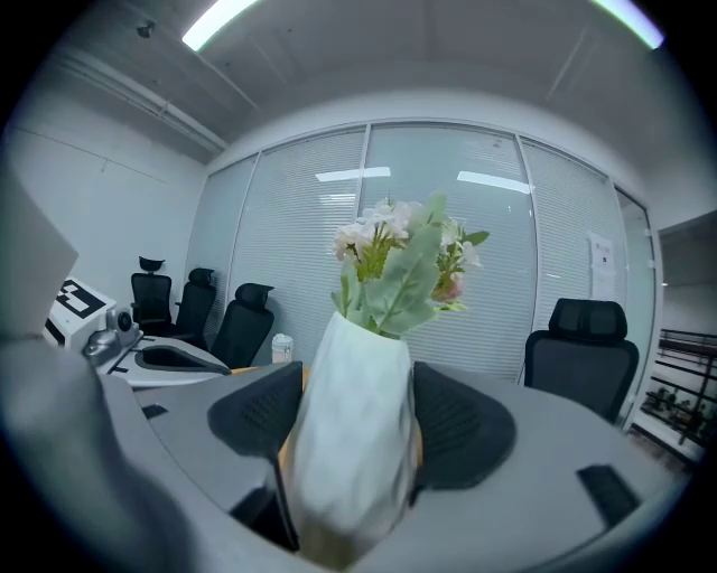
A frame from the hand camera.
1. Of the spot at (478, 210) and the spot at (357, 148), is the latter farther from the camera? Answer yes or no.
yes
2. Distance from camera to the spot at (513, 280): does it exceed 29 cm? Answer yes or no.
yes
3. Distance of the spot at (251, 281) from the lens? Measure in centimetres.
117.1 cm
